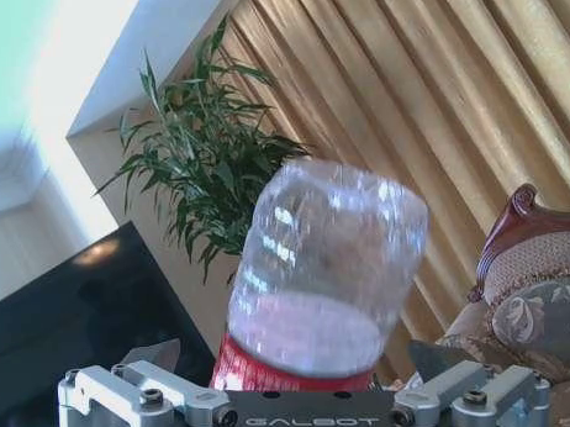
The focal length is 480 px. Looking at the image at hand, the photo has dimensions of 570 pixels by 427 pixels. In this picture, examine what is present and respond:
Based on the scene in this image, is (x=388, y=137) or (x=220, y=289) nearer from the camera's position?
(x=388, y=137)

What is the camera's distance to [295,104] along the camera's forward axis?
2.607 m

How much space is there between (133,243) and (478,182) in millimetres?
1651

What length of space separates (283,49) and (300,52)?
4.26 inches

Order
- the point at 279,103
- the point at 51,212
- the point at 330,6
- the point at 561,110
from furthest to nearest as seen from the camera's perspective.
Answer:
1. the point at 51,212
2. the point at 279,103
3. the point at 330,6
4. the point at 561,110

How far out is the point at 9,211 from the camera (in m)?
3.166

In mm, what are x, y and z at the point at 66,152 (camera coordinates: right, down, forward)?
(-1228, -342, 2689)

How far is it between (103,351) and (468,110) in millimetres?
1968

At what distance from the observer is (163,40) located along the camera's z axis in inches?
93.46

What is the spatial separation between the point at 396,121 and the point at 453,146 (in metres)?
0.287

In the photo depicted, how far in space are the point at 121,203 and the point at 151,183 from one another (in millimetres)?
584

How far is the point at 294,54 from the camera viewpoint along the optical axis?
2.515 meters

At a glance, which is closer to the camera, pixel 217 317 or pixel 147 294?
pixel 147 294

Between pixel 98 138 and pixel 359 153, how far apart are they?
1.495m

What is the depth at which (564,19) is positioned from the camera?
178.2 cm

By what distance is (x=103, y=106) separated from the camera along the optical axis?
259.5 cm

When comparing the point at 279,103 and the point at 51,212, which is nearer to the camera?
the point at 279,103

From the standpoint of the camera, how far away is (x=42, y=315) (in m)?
2.158

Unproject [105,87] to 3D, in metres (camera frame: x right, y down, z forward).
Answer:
(-0.901, -0.634, 2.428)

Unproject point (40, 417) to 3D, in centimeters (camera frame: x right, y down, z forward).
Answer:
(-108.2, 90.3, 204.9)

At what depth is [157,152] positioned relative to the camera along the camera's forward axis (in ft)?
6.872

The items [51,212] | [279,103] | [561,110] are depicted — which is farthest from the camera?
[51,212]

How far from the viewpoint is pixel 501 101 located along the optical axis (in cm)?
200.4
